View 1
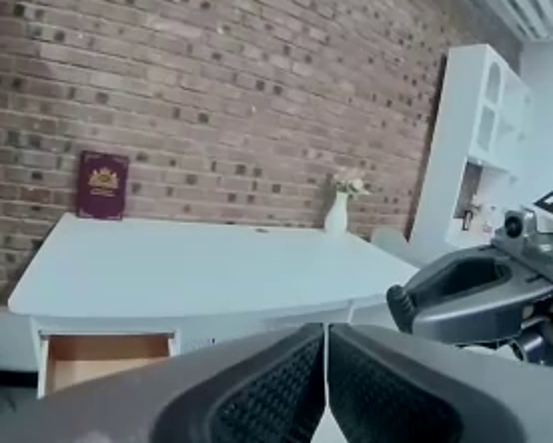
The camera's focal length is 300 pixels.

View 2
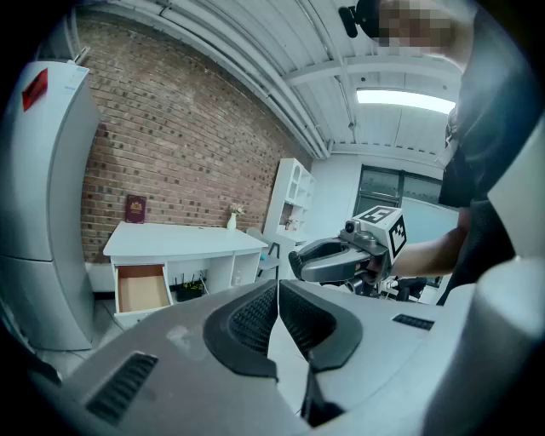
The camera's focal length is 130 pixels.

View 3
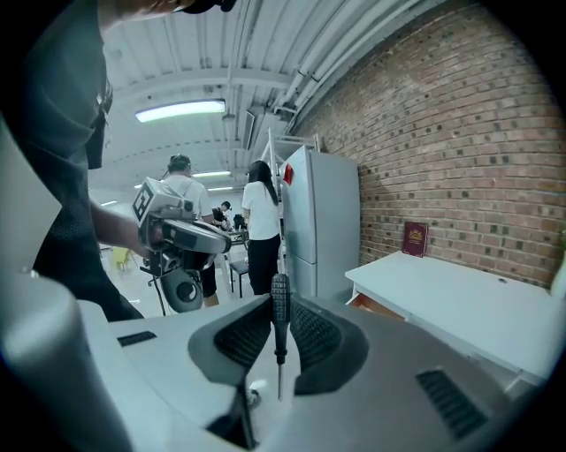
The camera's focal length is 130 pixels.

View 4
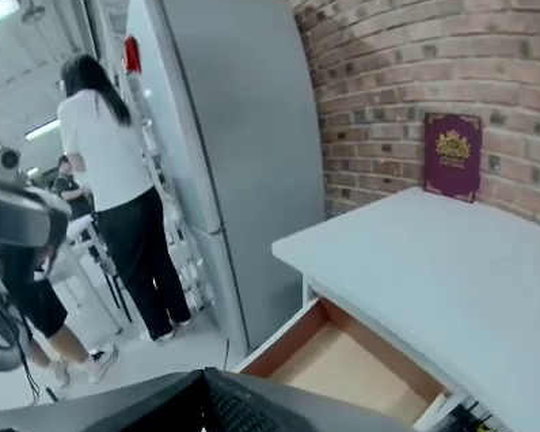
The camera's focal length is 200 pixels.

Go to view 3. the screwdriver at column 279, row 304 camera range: 0.105 meters.
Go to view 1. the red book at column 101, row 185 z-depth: 0.969 meters.
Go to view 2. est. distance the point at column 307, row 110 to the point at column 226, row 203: 1.962 meters.
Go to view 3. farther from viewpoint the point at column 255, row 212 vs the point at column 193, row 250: The point at column 255, row 212.
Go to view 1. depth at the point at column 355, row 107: 1.358 meters.
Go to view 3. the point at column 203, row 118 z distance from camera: 1.805 meters.
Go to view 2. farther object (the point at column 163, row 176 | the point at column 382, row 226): The point at column 163, row 176.
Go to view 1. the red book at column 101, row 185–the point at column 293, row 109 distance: 0.800 meters.
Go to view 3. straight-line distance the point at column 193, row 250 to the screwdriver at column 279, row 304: 0.143 meters.
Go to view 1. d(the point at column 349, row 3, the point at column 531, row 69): 1.981 meters.
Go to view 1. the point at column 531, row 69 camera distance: 1.830 meters.
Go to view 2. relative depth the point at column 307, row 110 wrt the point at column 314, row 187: -1.052 meters.
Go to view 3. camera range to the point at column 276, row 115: 1.698 meters.
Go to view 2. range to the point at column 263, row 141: 1.649 meters.
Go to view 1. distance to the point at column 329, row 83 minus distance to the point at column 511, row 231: 1.051 meters.
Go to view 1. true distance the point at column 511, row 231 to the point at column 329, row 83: 1.230 meters.
